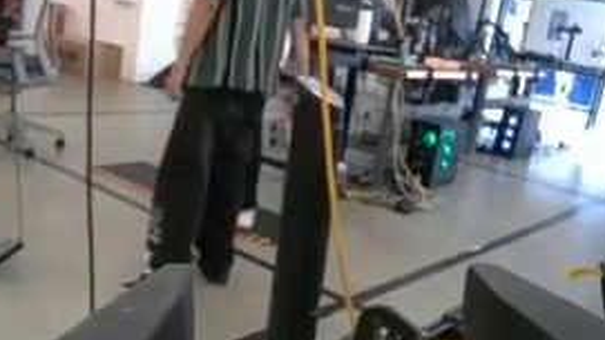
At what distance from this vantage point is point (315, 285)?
1.99m

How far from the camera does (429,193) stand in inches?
191.46

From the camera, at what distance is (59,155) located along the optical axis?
173.62 inches

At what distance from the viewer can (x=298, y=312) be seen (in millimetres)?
1994

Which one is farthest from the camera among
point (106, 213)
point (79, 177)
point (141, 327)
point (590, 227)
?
point (590, 227)

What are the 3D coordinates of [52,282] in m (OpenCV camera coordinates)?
(-0.995, 0.448, 2.812)

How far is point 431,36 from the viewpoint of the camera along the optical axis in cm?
494.1

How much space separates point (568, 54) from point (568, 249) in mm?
1732

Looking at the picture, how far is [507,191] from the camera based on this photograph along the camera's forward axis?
5.22 metres

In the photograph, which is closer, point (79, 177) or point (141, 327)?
point (141, 327)

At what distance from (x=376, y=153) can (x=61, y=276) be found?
2583 mm

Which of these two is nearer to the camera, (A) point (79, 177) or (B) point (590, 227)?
(A) point (79, 177)

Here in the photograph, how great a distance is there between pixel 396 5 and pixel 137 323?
14.611 ft

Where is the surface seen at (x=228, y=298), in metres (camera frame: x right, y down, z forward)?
(-0.303, 0.522, 2.920)

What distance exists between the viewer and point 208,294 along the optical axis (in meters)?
2.91

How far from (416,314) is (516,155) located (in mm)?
3089

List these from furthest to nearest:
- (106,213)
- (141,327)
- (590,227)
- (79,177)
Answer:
(590,227) → (79,177) → (106,213) → (141,327)

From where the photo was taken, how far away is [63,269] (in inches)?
115.80

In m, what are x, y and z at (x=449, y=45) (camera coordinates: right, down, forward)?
(1.009, -0.854, 5.070)

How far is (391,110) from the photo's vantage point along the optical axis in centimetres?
471.7

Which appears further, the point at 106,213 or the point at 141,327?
the point at 106,213

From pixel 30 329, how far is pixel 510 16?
4227 mm

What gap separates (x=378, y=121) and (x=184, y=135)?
2.44 m
